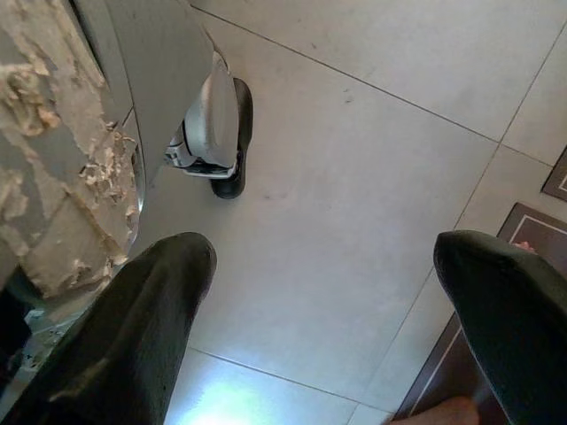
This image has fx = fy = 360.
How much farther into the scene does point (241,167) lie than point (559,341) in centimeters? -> That's about 50.0 centimeters.
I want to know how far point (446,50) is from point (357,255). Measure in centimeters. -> About 37.2 centimeters.
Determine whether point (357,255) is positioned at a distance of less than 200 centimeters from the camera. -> yes
